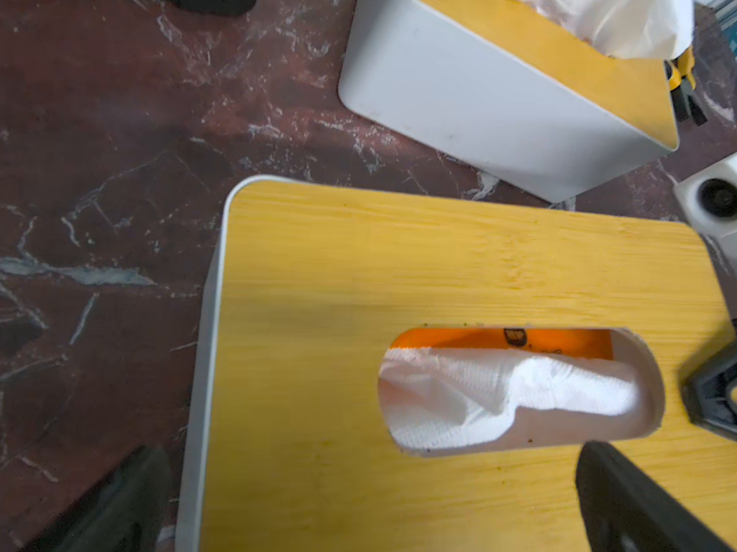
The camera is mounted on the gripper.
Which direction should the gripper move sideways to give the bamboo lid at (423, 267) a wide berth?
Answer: Left.
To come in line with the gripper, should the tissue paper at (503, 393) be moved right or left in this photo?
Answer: Left.
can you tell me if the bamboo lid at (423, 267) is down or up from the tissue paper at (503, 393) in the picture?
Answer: Up.
